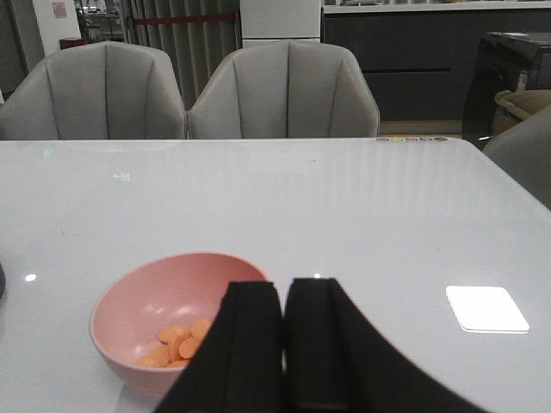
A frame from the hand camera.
What's the camera depth reading for the point at x=124, y=255 in cm? Just the number. -> 49.0
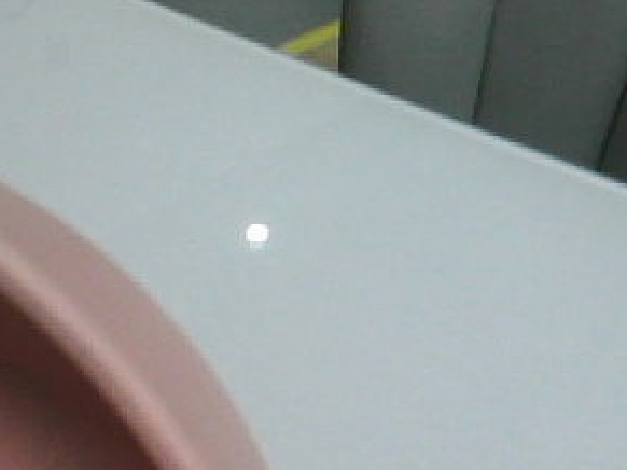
What's the camera depth reading for the point at x=104, y=425 in cm? Just the number. -> 13.4
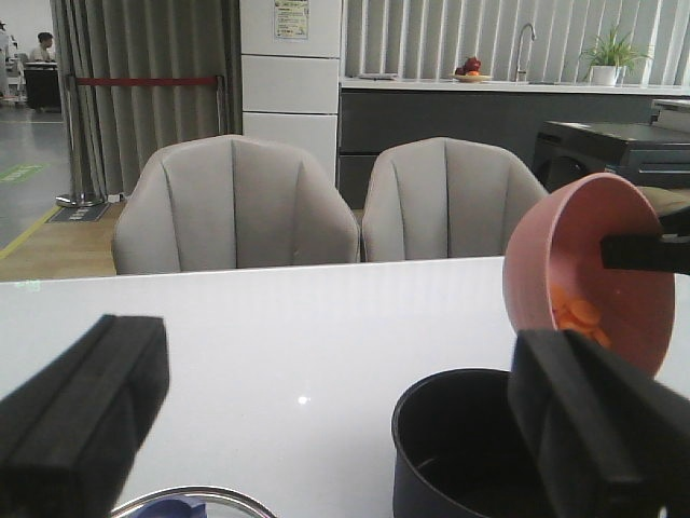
What's the camera depth reading for the point at x=483, y=162 in cm? Just the number. -> 128.7
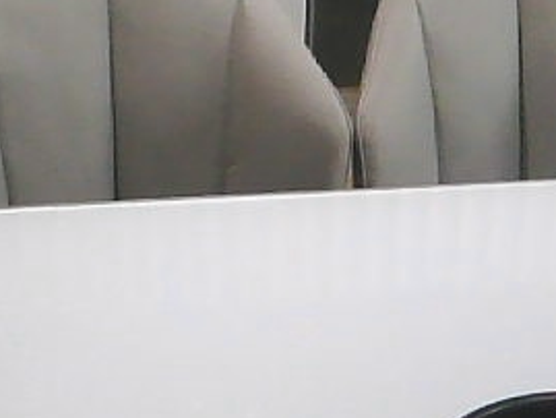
What's the camera depth reading for the point at x=391, y=270 in cm? Just the number. -> 79.2
